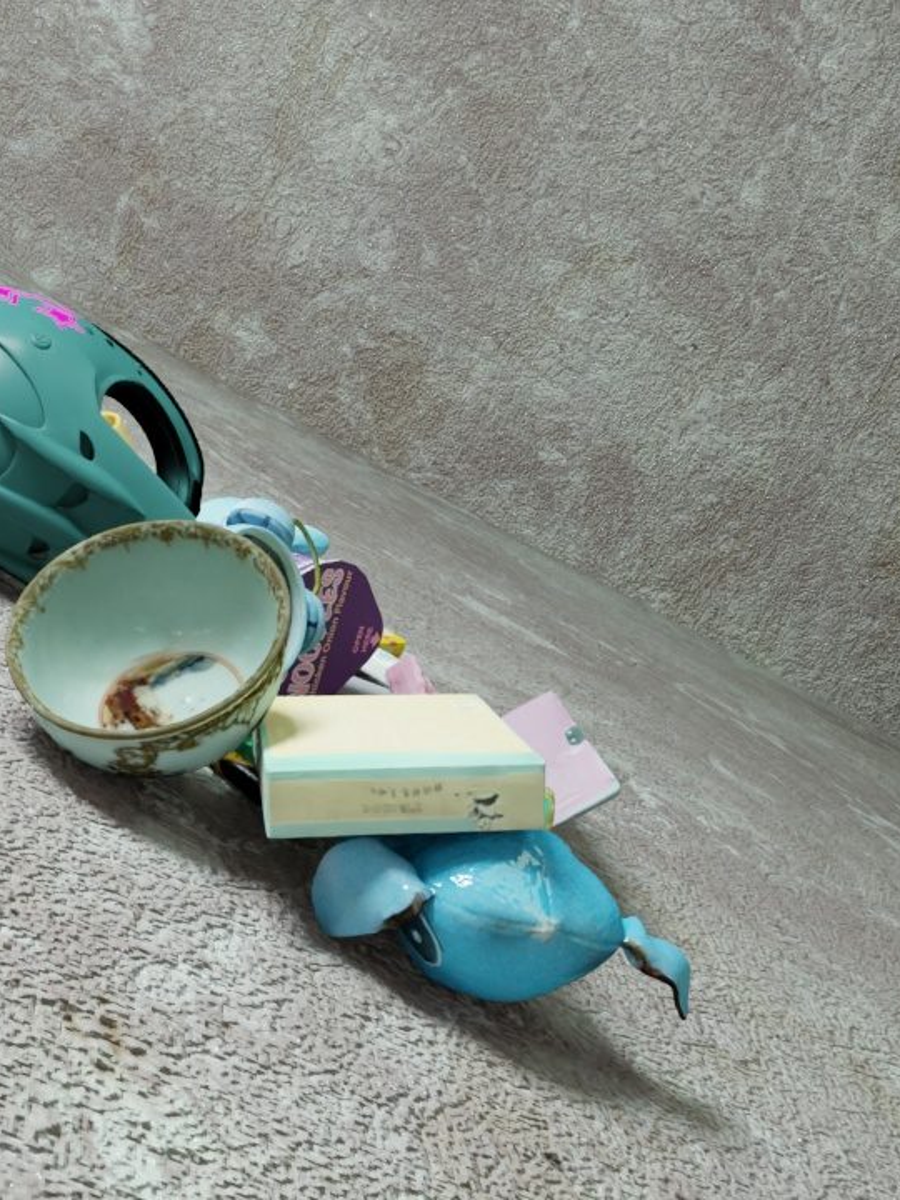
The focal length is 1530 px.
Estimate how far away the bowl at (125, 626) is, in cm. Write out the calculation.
Edges: (8, 626), (296, 626)
True size ≈ 16.3 cm
Apparent size = 296 - 8 = 288 px
Distance from the camera = focal length · true size / apparent size = 1530 · 16.3 / 288 = 86.6 cm
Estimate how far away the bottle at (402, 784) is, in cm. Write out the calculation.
Edges: (220, 776), (552, 806)
True size ≈ 21.5 cm
Apparent size = √((552 - 220)² + (806 - 776)²) = 333 px
Distance from the camera = focal length · true size / apparent size = 1530 · 21.5 / 333 = 98.8 cm
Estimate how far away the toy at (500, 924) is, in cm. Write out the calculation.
Edges: (316, 914), (682, 950)
True size ≈ 20.5 cm
Apparent size = √((682 - 316)² + (950 - 914)²) = 368 px
Distance from the camera = focal length · true size / apparent size = 1530 · 20.5 / 368 = 85.2 cm
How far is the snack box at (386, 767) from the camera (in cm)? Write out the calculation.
Edges: (260, 772), (544, 763)
True size ≈ 16.0 cm
Apparent size = √((544 - 260)² + (772 - 763)²) = 284 px
Distance from the camera = focal length · true size / apparent size = 1530 · 16.0 / 284 = 86.2 cm
